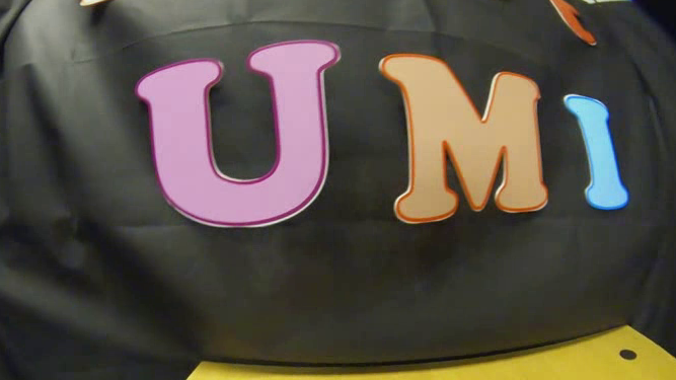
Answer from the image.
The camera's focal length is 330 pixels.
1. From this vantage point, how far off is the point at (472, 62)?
17.5 in
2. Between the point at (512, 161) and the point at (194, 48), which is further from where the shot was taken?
the point at (512, 161)
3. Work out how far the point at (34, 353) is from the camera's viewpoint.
11.3 in
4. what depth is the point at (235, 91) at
15.2 in
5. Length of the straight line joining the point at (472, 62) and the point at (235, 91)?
14.0 in
